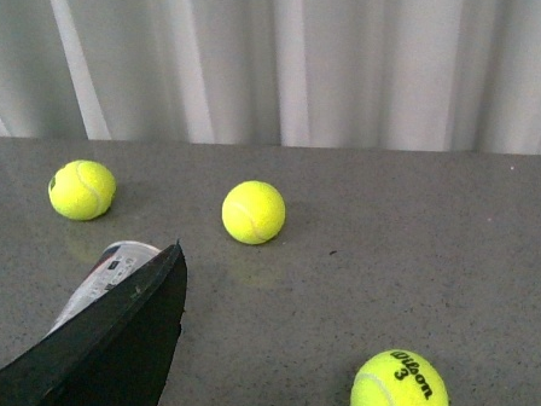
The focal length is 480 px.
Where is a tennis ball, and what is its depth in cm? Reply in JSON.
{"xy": [399, 395], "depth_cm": 31.3}
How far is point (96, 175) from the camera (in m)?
0.533
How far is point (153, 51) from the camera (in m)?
0.678
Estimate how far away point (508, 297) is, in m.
0.464
